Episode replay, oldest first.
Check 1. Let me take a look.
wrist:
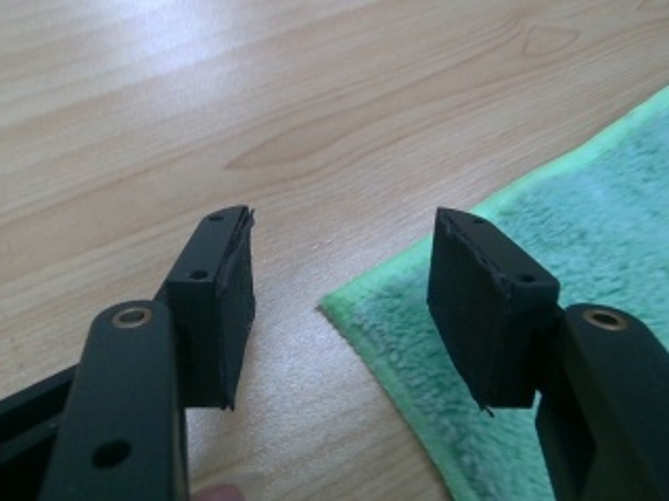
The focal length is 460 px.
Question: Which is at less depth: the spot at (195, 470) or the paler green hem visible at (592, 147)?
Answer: the spot at (195, 470)

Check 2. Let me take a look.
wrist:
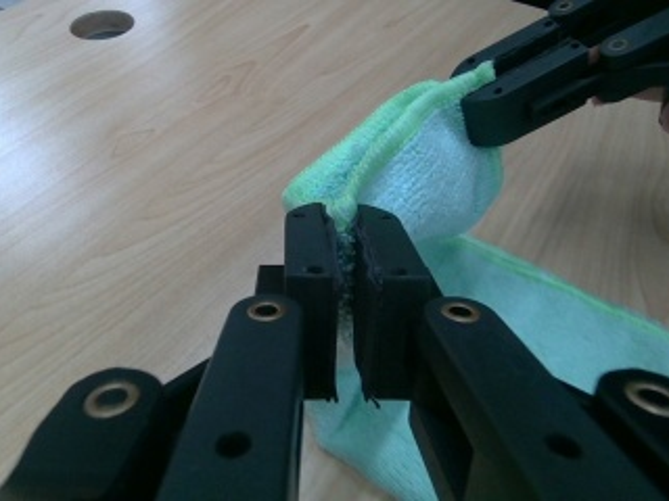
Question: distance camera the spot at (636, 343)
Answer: around 0.203m

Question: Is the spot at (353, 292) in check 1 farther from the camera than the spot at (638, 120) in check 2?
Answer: no

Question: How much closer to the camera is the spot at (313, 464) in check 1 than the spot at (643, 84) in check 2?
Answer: 0.045m

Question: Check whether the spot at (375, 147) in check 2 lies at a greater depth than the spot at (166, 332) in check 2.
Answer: no

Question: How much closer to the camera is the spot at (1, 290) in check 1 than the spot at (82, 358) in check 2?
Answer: 0.069m

